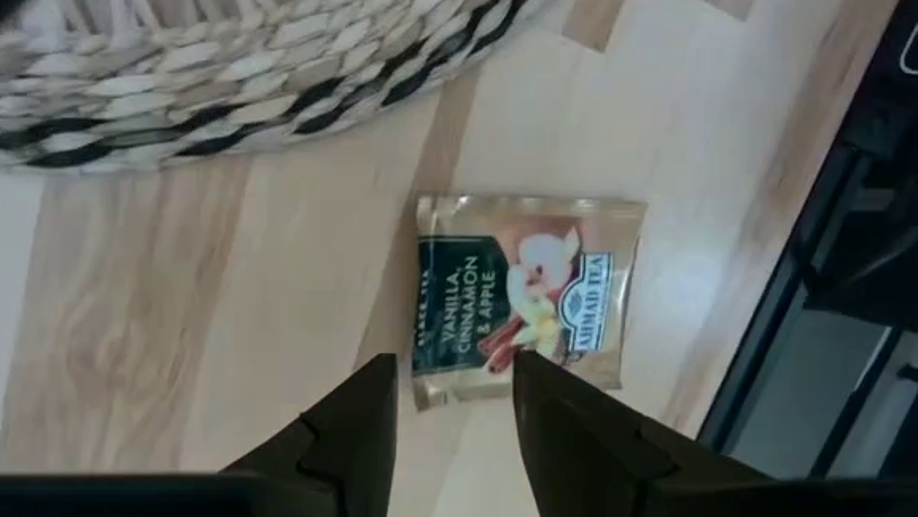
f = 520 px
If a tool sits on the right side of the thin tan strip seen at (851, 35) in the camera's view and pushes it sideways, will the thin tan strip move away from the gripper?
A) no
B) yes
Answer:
A)
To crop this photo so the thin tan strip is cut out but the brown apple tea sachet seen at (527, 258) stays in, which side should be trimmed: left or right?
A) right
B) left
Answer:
A)
